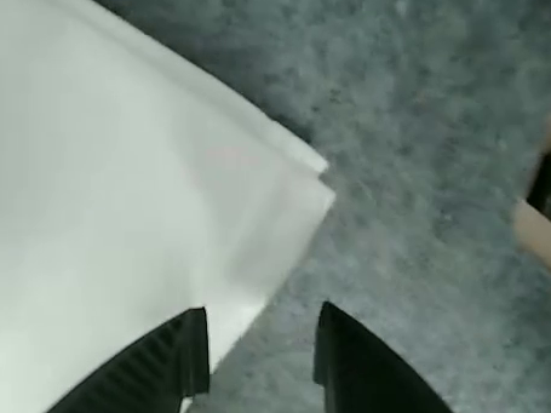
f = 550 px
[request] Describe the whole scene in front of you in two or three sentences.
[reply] A flat white item, possibly folded cloth or paper, covers much of the left side of the view, with a layered corner pointing right. It lies on a mottled blue-grey surface, and a blurry beige and black object is partly visible at the right edge. My two dark gripper fingers reach in from the bottom, the left one overlapping the white item.
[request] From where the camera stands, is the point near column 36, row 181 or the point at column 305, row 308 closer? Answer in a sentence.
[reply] When the point near column 36, row 181 and the point at column 305, row 308 are compared by distance to the camera, the closer is the point near column 36, row 181.
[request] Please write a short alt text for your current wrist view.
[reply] Dark gripper fingers near the corner of a white, folded-looking sheet on a grey surface.
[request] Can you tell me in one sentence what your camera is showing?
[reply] My two dark gripper fingers are above a mottled grey surface, near the corner of a flat white item that looks like folded cloth or paper.
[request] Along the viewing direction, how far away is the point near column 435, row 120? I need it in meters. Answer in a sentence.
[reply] The point near column 435, row 120 is at a depth of 0.135 meters.
